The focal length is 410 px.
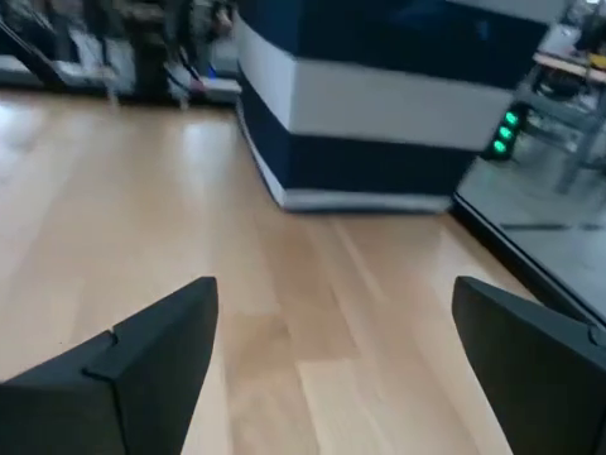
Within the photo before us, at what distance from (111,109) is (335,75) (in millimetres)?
409

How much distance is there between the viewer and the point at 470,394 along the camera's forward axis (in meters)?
0.27

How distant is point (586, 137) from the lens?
2799mm

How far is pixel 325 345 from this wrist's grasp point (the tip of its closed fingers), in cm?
18.3

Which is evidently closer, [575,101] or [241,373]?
[241,373]

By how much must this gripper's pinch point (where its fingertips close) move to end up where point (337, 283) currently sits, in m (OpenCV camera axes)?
(0.018, 0.029, 0.231)

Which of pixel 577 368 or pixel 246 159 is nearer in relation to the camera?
pixel 577 368

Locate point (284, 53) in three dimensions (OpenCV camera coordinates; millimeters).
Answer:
(-16, -149, 351)

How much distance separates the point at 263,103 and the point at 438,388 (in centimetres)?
32.5

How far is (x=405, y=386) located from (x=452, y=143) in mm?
264

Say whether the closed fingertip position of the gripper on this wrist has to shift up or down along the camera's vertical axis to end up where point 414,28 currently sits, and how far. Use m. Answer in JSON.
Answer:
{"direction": "up", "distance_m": 0.183}

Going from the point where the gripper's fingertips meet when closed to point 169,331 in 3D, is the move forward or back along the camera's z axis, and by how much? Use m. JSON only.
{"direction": "back", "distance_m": 0.034}

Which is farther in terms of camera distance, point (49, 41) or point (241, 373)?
point (49, 41)

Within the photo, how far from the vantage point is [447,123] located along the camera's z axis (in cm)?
40.6

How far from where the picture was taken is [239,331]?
0.28 meters

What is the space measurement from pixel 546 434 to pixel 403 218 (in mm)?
396

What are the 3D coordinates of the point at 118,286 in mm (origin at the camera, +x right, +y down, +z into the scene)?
(-134, 43, 296)

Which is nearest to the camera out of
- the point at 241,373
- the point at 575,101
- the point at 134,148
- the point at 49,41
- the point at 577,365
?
the point at 577,365

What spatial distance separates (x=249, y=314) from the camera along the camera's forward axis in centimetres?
29.4

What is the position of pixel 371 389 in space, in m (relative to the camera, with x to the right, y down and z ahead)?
(0.043, 0.101, 0.256)

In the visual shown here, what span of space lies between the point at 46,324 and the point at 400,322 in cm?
24.4

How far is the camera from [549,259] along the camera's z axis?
6.876 ft

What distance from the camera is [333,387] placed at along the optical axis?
9.95 inches

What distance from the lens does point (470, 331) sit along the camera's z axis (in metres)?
0.10

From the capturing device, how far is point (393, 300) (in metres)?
0.34

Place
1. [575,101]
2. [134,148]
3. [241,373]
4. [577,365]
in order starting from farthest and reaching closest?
1. [575,101]
2. [134,148]
3. [241,373]
4. [577,365]

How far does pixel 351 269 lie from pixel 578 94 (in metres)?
3.52
